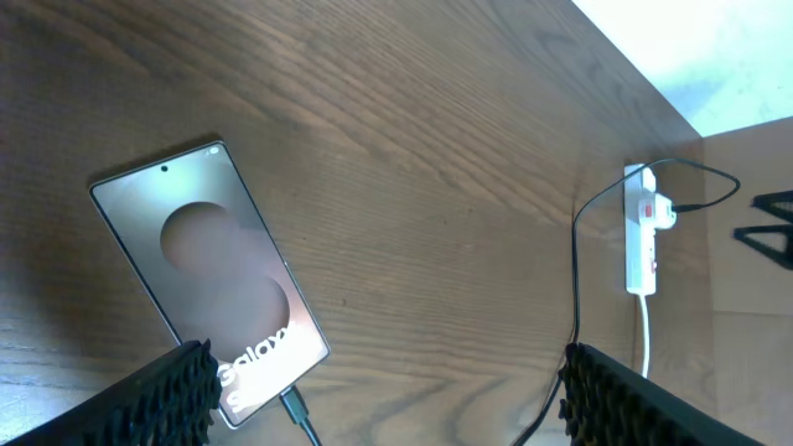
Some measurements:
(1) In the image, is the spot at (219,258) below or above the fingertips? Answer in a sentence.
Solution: The spot at (219,258) appears above the fingertips in the image.
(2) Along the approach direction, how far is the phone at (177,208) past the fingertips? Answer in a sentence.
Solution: Measured along the approach axis, the fingertips are short of the phone by 0.141 metres.
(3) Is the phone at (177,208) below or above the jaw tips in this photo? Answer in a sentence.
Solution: The phone at (177,208) appears above the jaw tips in the photo.
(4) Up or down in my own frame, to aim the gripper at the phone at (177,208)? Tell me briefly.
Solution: The gripper should go down.
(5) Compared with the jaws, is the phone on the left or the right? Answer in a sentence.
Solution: To reach the phone, the hand has to go left.
